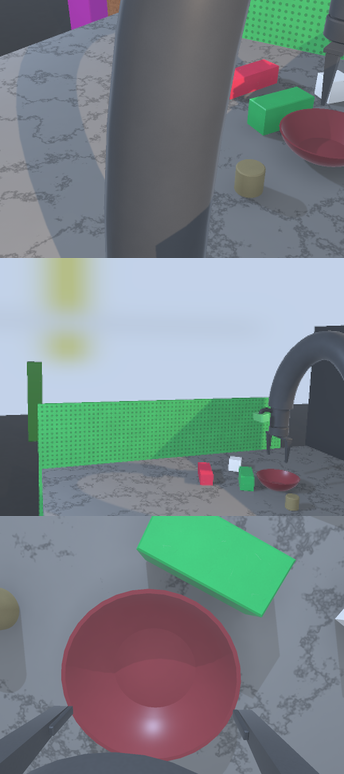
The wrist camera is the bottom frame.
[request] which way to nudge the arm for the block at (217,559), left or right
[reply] right
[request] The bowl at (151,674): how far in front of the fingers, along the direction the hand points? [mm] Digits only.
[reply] 88
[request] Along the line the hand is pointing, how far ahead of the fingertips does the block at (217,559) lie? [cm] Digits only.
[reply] 5
